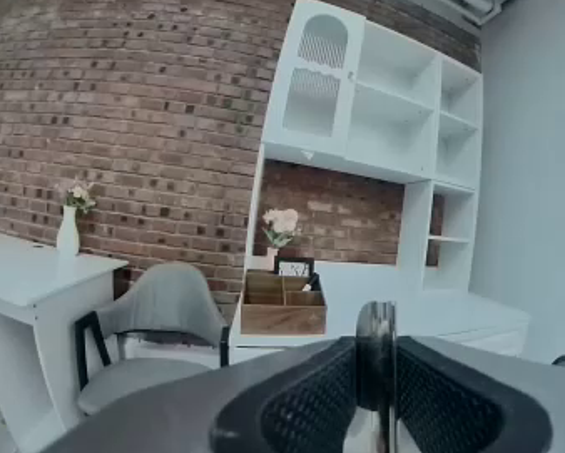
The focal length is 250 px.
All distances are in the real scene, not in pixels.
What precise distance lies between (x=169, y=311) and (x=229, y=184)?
1.929 feet

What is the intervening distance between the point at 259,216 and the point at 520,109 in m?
1.52

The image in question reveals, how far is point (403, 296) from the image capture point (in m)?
0.89

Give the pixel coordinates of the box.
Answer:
[283,305]

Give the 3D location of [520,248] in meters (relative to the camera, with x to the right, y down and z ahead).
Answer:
(1.152, 0.127, 0.878)

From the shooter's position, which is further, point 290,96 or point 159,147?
point 159,147

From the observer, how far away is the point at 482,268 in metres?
1.11

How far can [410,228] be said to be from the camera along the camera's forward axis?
1.06 m

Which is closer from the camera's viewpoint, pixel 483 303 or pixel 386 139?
pixel 483 303

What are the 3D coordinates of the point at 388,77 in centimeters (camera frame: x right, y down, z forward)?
(49.9, -77.6, 109.2)

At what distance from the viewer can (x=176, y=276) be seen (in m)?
1.08

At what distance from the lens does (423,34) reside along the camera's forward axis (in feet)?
3.88

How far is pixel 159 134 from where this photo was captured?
114.7 cm

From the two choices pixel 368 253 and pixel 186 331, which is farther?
pixel 368 253

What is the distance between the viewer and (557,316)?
2.118 ft

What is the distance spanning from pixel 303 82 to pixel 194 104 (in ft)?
1.84

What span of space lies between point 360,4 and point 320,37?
0.71m

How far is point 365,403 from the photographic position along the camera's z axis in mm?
92
